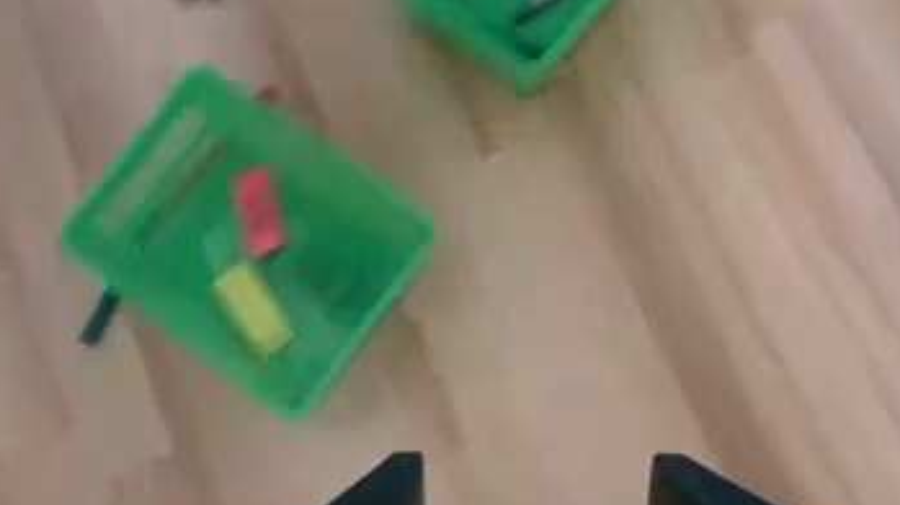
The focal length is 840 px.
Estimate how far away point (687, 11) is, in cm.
45.9
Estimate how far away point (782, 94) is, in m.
0.447
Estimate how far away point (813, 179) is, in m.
0.437
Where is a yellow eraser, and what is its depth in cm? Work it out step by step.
Pixel: (248, 300)
Edge pixels: (228, 270), (279, 348)
Size in pixels = sqrt((279 - 228)^2 + (348 - 270)^2) = 93 px
Real size: about 5.0 cm
Depth = focal length * real size / size in pixels = 840 * 5.0 / 93 = 45.2 cm
